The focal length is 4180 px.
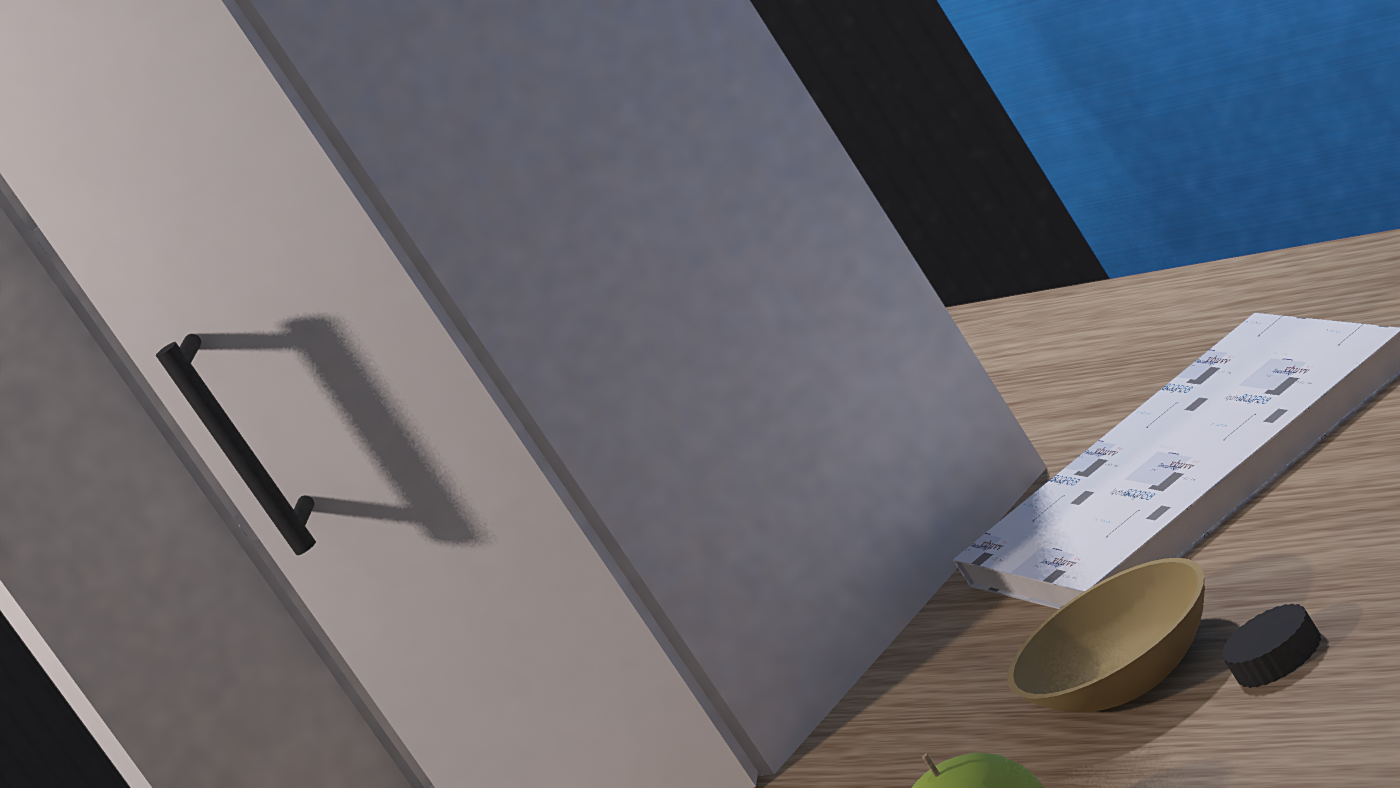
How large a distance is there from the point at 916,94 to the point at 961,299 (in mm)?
258

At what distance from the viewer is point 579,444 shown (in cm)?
189.7

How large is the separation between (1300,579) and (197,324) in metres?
0.502

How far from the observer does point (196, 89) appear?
5.994ft

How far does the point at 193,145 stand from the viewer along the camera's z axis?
6.028ft

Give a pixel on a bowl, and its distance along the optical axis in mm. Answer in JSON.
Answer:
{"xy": [1112, 639], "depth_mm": 1835}

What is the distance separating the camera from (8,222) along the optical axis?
2044mm

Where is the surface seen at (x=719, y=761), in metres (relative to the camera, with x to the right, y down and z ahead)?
(0.009, 0.170, 1.930)

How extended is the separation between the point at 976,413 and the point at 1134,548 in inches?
7.58

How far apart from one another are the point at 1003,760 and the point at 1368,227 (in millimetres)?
821

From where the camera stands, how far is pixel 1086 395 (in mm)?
2136

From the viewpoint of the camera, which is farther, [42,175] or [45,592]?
[45,592]

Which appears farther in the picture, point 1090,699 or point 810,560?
point 810,560

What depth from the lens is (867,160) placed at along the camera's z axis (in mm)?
4814

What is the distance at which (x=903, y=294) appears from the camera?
6.680 ft

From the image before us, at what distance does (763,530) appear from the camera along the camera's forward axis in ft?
6.425

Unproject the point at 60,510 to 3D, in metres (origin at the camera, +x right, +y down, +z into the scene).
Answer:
(-0.310, 0.057, 2.026)

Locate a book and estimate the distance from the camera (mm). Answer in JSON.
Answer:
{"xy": [1186, 457], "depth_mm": 1940}

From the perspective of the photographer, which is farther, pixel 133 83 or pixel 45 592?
pixel 45 592
